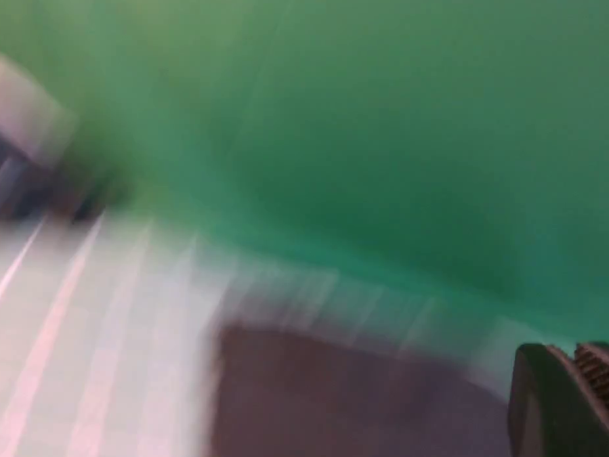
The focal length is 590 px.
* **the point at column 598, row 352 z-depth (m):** 0.104
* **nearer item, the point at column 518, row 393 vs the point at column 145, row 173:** point at column 518, row 393
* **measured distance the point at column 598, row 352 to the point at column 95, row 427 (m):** 0.413
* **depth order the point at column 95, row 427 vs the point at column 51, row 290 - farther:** point at column 51, row 290
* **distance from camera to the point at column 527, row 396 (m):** 0.105
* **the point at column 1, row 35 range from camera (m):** 0.602
